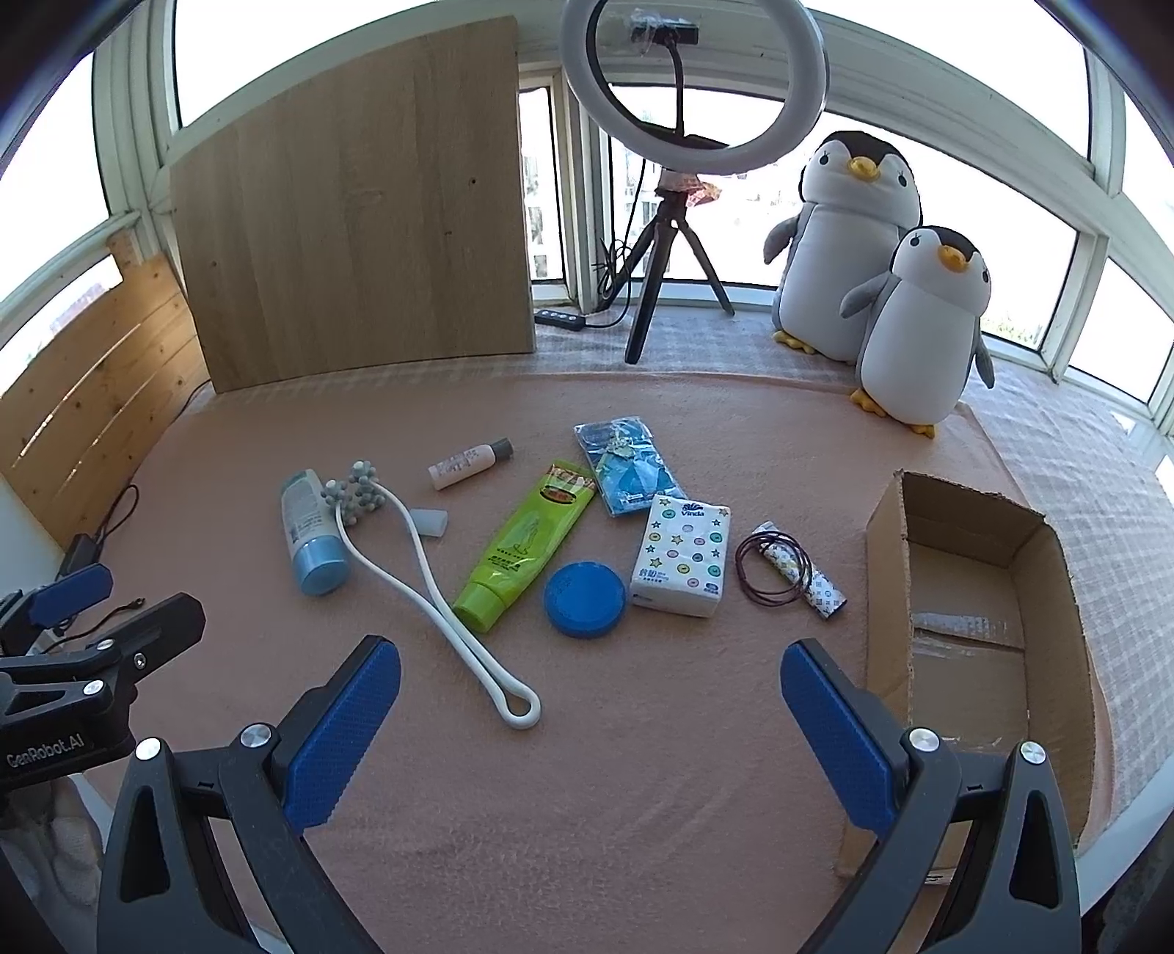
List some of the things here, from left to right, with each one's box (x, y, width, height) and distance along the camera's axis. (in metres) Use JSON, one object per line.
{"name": "small white bottle", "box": [280, 470, 69, 126], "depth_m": 0.283}
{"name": "blue round lid", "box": [292, 534, 57, 62], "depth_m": 0.279}
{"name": "small white bottle", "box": [429, 438, 84, 52], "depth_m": 0.357}
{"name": "green tube", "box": [452, 460, 144, 174], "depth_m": 0.297}
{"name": "blue round lid", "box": [544, 561, 83, 78], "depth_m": 0.273}
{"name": "blue plastic packet", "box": [574, 417, 113, 100], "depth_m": 0.350}
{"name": "black tripod", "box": [601, 186, 133, 179], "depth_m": 0.412}
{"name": "cardboard box", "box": [630, 497, 100, 120], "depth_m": 0.266}
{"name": "dark cord loop", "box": [734, 531, 80, 76], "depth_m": 0.299}
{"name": "penguin plush toy", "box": [764, 131, 158, 232], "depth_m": 0.328}
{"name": "penguin plush toy", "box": [840, 227, 155, 210], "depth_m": 0.302}

